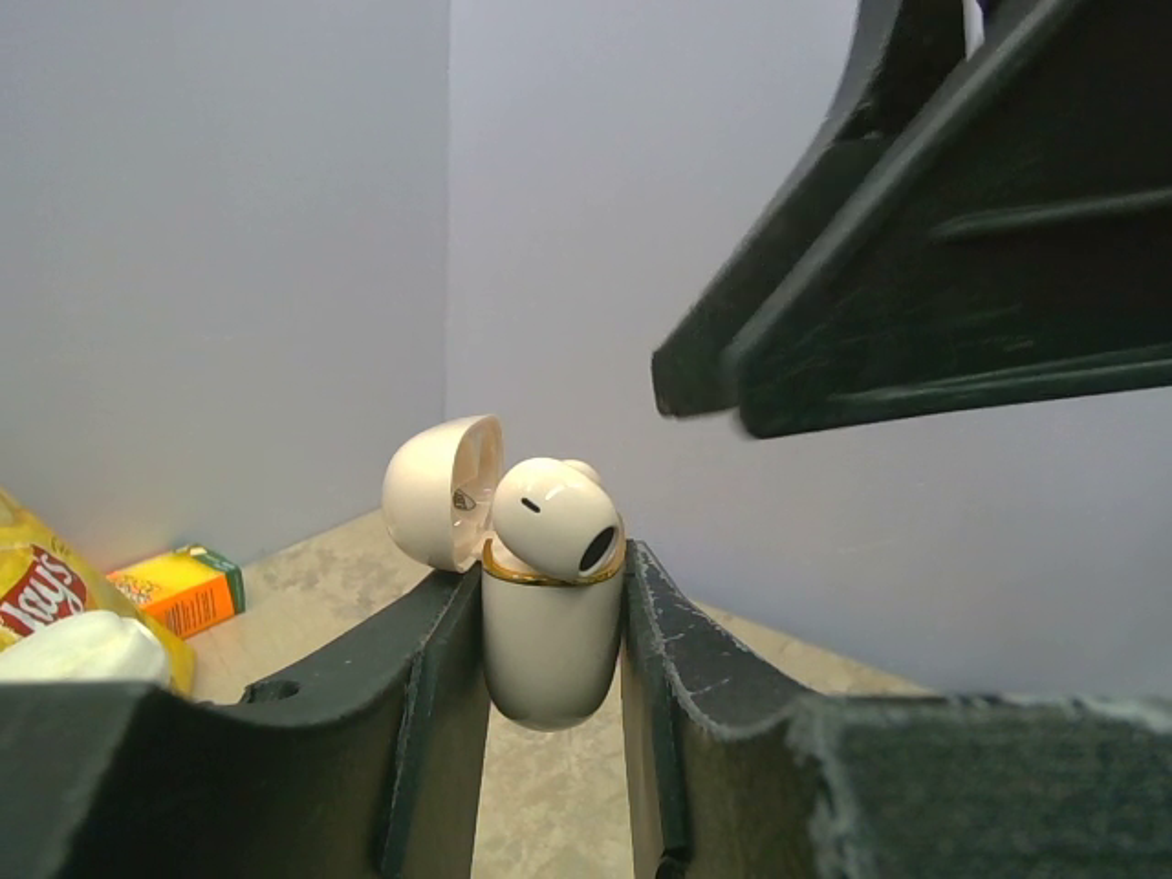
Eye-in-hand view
1. Now find how far the crisp bag at pixel (x=50, y=585) is from the charging case at pixel (x=552, y=630). Round it.
19 inches.
2. Depth of the earbud at pixel (x=555, y=517) from the viewer? Round it.
4 inches.
